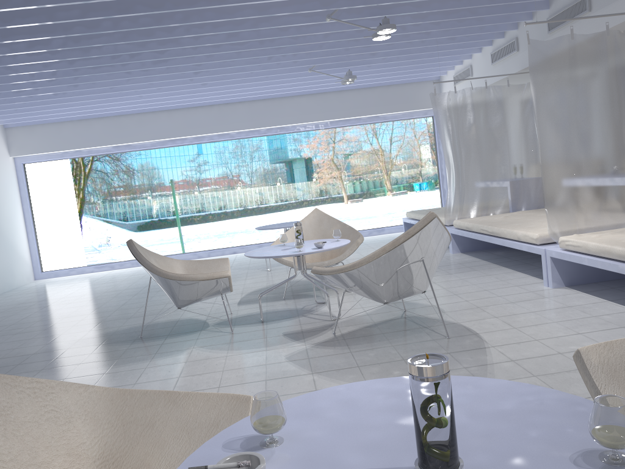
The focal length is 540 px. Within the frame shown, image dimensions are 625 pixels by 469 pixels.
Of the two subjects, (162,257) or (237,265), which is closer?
(162,257)

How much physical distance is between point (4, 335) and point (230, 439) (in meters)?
4.62

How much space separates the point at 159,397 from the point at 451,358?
5.90 feet

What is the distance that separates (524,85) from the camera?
6265mm

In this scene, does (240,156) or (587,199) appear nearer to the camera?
(587,199)

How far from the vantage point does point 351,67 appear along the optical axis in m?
7.42

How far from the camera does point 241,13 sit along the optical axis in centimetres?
455

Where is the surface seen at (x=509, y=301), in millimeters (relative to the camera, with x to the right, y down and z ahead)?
(1407, 481, 3856)

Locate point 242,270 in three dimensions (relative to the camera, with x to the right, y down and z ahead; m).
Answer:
(-0.91, 0.47, 7.07)

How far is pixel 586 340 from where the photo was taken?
2883 millimetres

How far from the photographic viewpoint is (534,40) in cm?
399

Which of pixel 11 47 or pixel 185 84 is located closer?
pixel 11 47

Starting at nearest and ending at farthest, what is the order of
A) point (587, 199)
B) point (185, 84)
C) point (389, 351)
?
point (389, 351)
point (587, 199)
point (185, 84)

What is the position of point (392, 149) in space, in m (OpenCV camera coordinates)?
(1.59, -1.70, 10.79)

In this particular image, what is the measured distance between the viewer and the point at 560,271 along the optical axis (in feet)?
13.4

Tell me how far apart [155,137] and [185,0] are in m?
4.76

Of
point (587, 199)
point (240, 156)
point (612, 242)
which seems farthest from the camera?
point (240, 156)

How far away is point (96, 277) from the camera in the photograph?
26.9 feet

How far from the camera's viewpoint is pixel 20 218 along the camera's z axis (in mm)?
8605

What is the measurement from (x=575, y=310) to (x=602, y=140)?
1.45 m

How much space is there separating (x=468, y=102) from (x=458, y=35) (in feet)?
2.48

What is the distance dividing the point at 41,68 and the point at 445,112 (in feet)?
14.2

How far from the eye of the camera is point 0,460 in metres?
1.26
